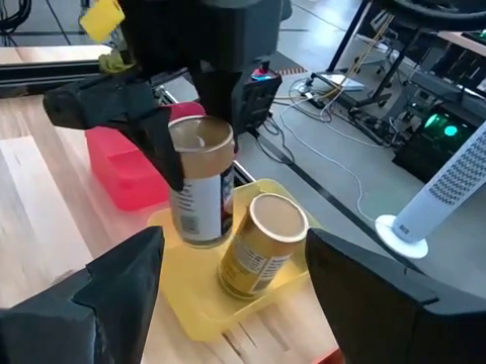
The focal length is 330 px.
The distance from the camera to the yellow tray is 34.4 centimeters.
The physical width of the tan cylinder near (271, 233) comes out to 5.4 centimeters.
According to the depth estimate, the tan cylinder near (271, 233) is 29.4 centimeters from the camera.
